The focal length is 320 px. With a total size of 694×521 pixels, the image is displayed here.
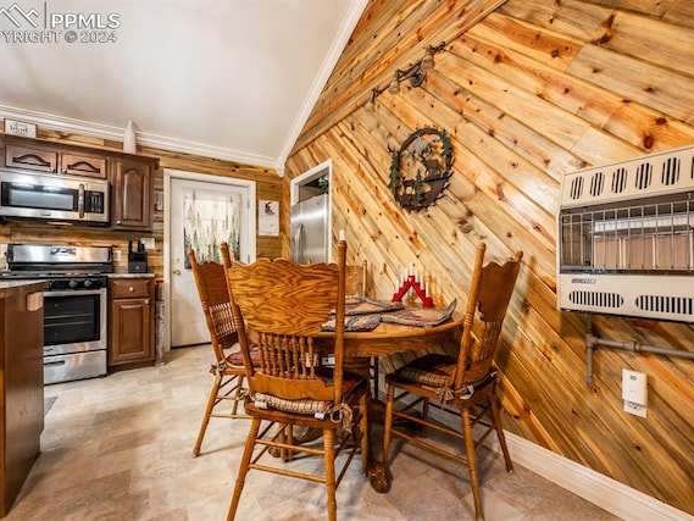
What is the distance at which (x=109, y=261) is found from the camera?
349 cm

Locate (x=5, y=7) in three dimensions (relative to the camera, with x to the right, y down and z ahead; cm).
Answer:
(-260, -193, 253)

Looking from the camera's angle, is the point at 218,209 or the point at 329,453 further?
the point at 218,209

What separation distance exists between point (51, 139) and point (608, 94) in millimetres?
4629

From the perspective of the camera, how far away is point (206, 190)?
4.18 m

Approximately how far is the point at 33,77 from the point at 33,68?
0.31 ft

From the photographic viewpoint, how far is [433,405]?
214 cm

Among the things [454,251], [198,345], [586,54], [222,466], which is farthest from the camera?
[198,345]

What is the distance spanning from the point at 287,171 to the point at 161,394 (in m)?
3.02

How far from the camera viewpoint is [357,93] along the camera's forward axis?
118 inches

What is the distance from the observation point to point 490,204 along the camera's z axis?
1.82 m

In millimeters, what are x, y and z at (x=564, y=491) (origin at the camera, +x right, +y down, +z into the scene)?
(1025, 1085, 1473)

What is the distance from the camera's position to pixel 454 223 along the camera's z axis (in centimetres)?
205

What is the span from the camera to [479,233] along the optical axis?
1.89m

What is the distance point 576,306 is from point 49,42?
4.25 m

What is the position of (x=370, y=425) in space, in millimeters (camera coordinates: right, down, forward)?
(143, 983, 1907)

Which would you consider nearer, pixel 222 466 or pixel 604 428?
pixel 604 428

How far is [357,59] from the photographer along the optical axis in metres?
3.03

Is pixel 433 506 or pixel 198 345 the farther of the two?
pixel 198 345

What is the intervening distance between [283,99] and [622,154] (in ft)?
11.1

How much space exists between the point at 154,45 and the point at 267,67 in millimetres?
991

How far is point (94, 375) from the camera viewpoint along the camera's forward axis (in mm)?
3014

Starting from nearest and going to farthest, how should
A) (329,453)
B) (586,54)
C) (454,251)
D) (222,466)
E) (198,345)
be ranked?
(329,453) < (586,54) < (222,466) < (454,251) < (198,345)
